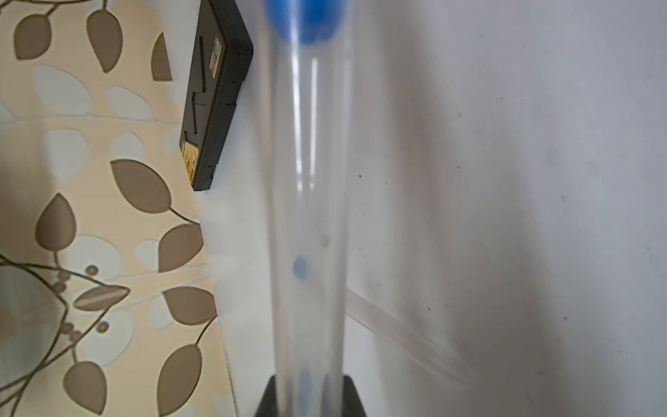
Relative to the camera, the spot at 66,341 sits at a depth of 42.7 centimeters.
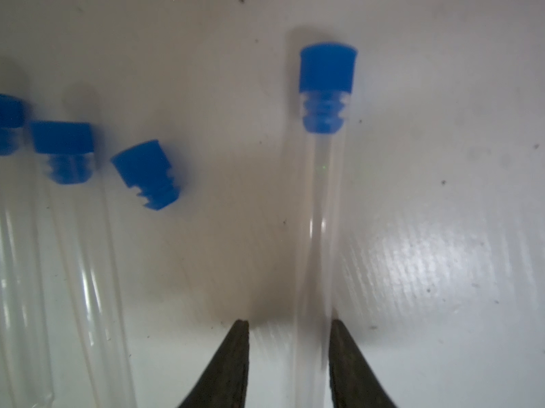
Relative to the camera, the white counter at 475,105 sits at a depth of 6.4 centimeters.
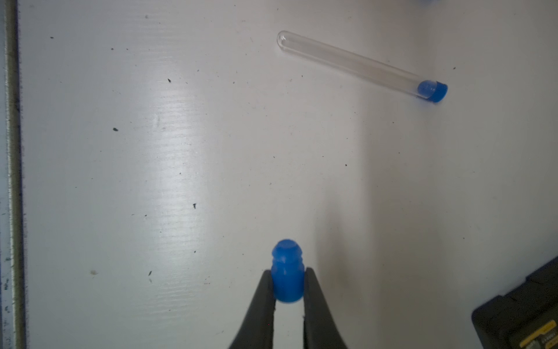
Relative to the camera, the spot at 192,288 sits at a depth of 16.7 centimeters.
